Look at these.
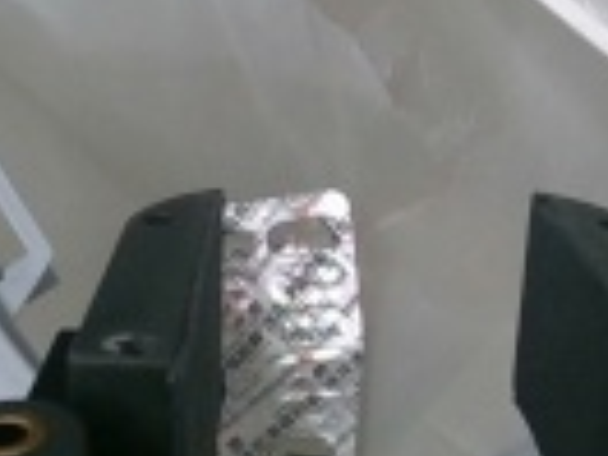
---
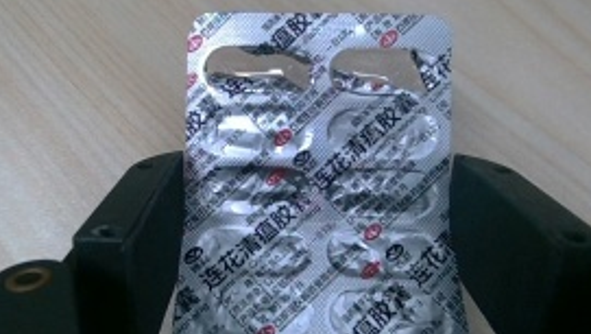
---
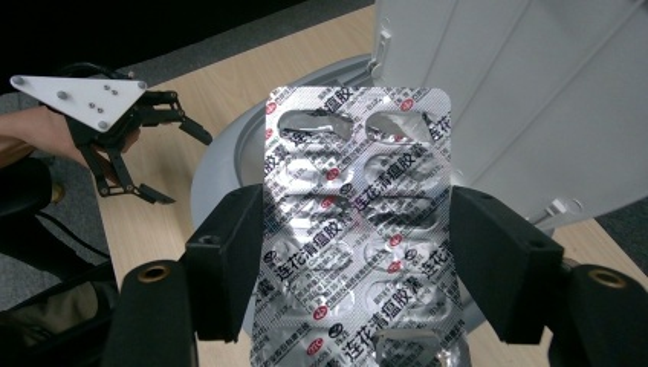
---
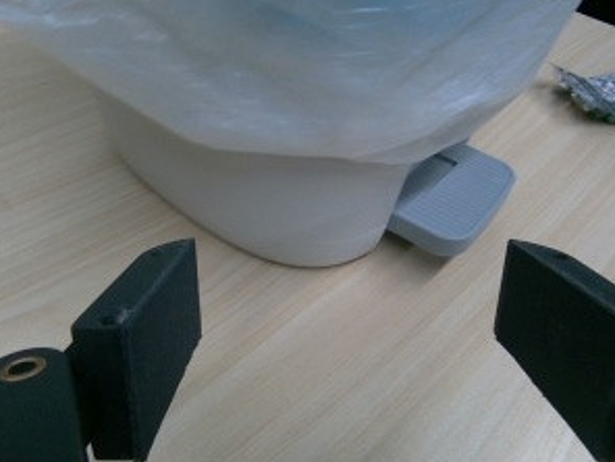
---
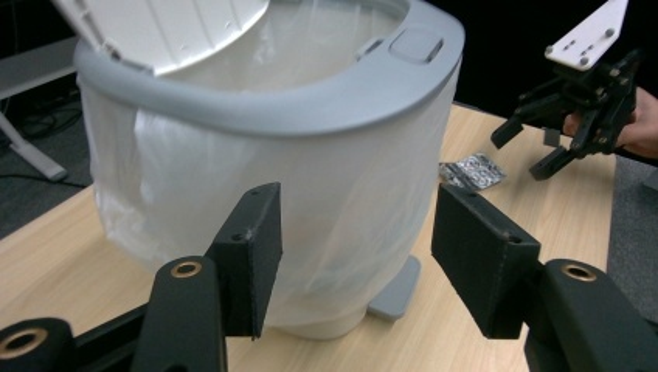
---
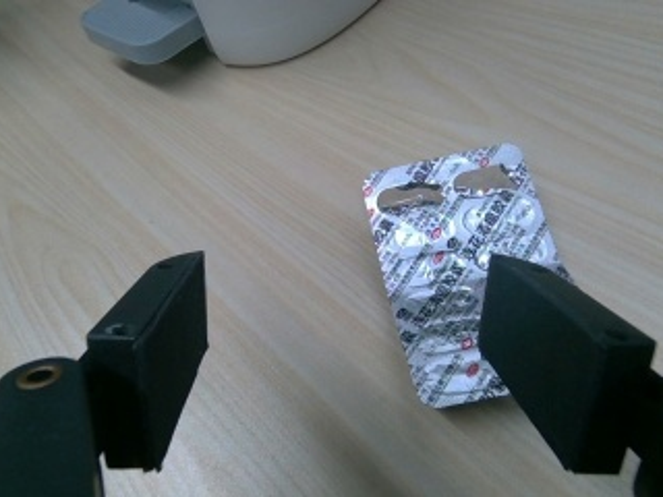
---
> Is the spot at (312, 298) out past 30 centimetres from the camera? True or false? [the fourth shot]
false
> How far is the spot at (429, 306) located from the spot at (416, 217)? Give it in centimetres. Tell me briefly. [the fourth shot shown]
Going straight from the spot at (429, 306) to the spot at (416, 217) covers 4.0 centimetres.
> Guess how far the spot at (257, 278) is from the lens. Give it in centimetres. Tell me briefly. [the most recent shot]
The camera is separated from the spot at (257, 278) by 16.9 centimetres.
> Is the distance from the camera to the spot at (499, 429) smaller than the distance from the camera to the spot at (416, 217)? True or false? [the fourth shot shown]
true
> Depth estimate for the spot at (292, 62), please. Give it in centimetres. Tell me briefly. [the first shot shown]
The estimated depth of the spot at (292, 62) from the camera is 27.1 centimetres.
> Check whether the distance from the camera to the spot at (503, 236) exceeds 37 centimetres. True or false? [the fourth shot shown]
false
